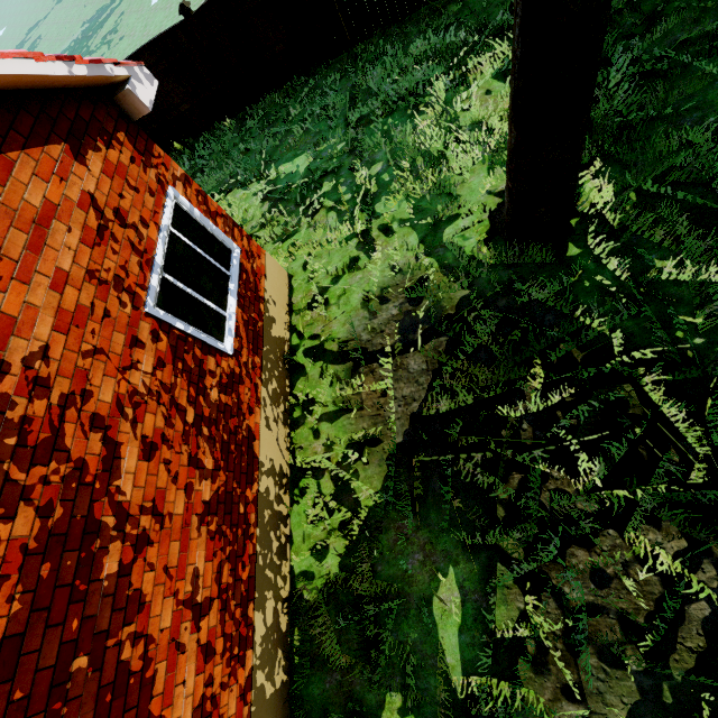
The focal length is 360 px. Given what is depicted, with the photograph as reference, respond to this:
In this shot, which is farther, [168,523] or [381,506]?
[381,506]

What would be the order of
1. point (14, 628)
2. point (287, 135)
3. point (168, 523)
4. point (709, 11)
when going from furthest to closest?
1. point (287, 135)
2. point (709, 11)
3. point (168, 523)
4. point (14, 628)

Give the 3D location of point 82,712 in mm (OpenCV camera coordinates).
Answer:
(-2087, 2671, 2709)

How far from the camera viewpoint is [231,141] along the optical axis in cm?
1048

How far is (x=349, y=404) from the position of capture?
5.75m

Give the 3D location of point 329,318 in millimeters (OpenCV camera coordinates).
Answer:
(-553, -761, 6676)

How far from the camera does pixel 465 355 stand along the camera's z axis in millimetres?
5379

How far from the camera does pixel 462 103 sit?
697cm

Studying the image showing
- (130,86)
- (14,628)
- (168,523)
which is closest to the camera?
(14,628)

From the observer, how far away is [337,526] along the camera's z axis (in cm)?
524

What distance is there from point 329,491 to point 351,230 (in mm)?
4904

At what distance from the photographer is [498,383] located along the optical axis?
5039 millimetres

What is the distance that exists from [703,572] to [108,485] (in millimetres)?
5824

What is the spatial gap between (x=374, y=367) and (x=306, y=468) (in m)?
1.96

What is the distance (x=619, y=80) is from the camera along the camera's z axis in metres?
6.03

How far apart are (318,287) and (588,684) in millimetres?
6604

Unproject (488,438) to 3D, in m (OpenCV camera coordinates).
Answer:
(1.74, 1.06, 4.82)

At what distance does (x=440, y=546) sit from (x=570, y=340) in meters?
3.16

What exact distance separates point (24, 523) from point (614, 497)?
5479mm

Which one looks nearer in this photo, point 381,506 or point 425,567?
point 425,567

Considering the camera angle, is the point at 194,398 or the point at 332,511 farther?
the point at 332,511

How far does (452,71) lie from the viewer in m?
7.71

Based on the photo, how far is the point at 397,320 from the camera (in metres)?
6.06
